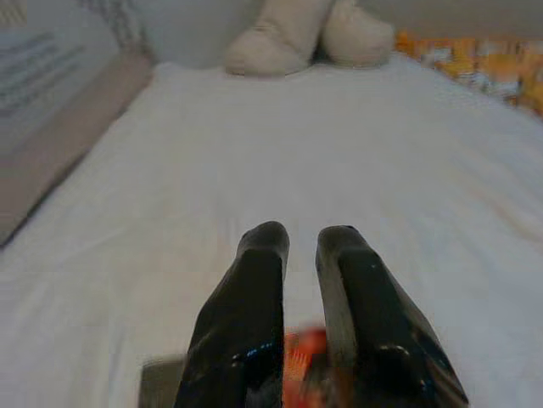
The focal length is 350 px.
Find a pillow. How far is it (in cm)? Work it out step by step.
Position in the image: (357, 40)
Opposite edges: (326, 22), (390, 54)
Apparent span = sqrt((390 - 326)^2 + (54 - 22)^2) = 72 px
Physical span ≈ 18.9 cm
Depth = focal length * physical span / apparent span = 350 * 18.9 / 72 = 91.9 cm
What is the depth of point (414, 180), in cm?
45.7
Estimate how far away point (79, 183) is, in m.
0.49
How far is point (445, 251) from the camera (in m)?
0.34
